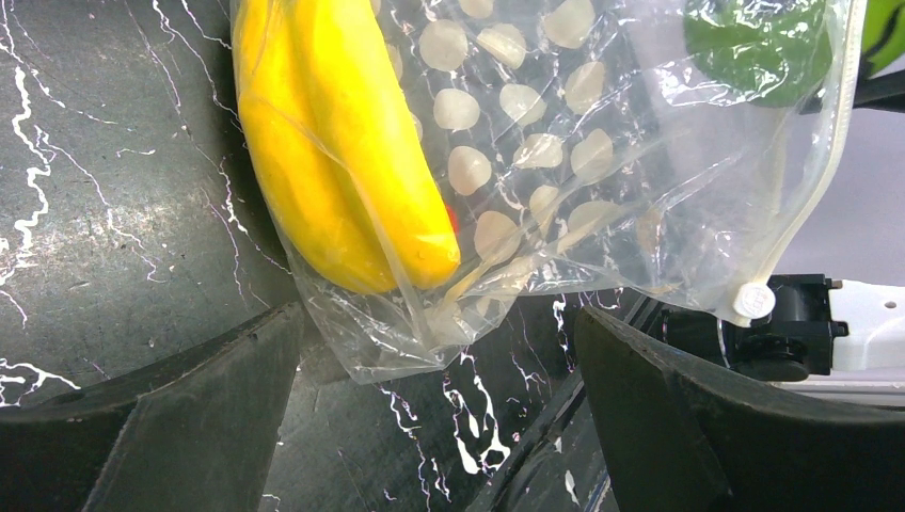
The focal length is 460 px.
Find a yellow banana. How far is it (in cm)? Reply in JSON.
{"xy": [318, 91], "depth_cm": 17.1}
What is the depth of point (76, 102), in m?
0.165
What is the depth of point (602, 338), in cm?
12.5
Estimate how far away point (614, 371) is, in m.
0.117
